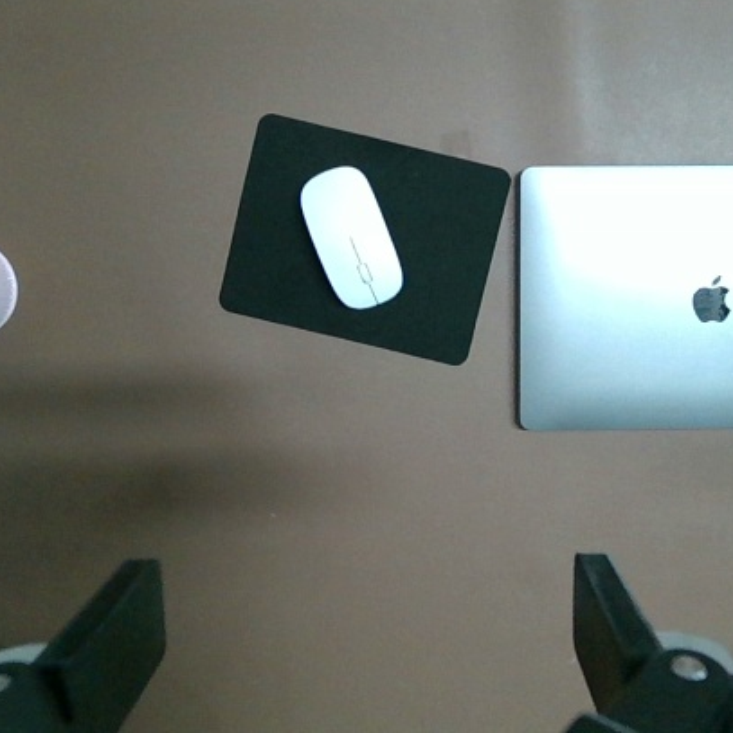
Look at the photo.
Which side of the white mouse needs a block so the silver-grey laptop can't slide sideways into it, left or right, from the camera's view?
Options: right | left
right
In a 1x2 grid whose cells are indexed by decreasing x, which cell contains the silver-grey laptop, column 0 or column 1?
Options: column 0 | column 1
column 0
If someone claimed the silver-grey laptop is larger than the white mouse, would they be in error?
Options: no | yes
no
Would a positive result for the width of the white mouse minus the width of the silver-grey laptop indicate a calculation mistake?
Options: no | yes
yes
